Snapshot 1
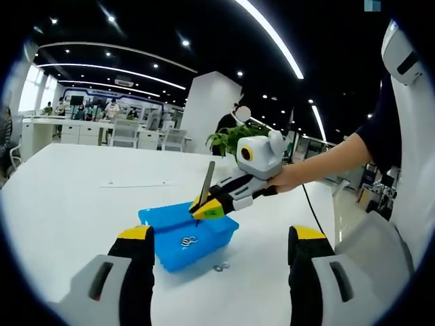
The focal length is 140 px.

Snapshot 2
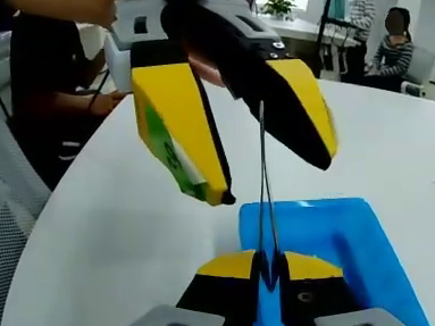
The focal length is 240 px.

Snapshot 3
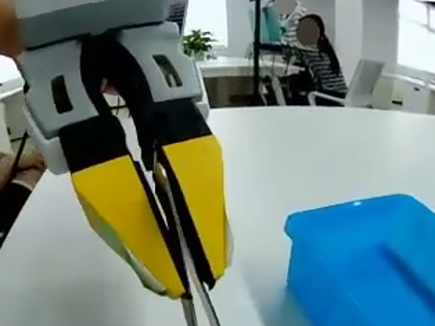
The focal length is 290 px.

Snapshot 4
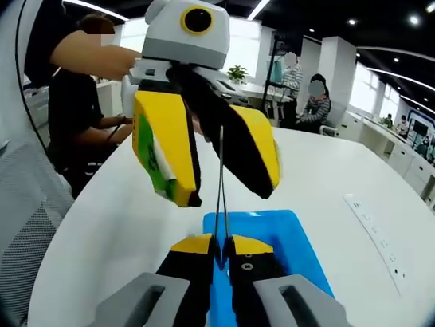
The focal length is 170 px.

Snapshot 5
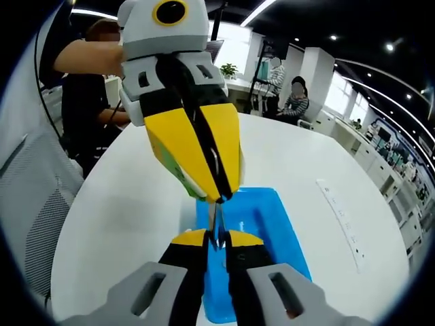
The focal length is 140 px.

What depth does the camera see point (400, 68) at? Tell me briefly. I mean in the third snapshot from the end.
About 4045 mm from the camera.
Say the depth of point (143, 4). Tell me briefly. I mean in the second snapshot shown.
Looks like 109 mm.
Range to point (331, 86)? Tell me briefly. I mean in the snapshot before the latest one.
I'd say 2931 mm.
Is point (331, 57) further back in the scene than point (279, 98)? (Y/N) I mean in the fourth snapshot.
Y
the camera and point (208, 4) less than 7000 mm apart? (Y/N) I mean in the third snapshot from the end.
Y
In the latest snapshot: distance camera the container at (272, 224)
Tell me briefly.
The container at (272, 224) sits about 196 mm away.
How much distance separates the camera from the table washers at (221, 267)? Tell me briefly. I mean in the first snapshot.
I'd estimate 203 mm.
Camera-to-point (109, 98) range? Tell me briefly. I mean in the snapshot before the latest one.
The depth is 2427 mm.
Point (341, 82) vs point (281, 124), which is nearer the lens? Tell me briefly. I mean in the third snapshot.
The closer one is point (281, 124).
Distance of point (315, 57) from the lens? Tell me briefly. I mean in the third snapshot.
About 2061 mm from the camera.
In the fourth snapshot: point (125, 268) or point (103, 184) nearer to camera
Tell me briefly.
Point (125, 268), I think.
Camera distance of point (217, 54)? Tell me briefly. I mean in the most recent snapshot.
Estimated at 564 mm.
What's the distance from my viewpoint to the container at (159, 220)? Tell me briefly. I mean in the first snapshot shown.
Looks like 256 mm.
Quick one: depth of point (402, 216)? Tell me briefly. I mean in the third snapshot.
Approximately 198 mm.
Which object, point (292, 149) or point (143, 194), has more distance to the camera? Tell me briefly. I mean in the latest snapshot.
My answer is point (292, 149).
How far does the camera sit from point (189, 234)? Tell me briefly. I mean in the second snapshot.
Its depth is about 233 mm.
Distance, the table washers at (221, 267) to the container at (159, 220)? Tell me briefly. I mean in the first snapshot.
That's roughly 151 mm.
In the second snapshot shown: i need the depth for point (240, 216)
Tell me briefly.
Point (240, 216) sits about 191 mm away.
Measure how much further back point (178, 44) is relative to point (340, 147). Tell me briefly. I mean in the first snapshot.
The gap is 2145 mm.
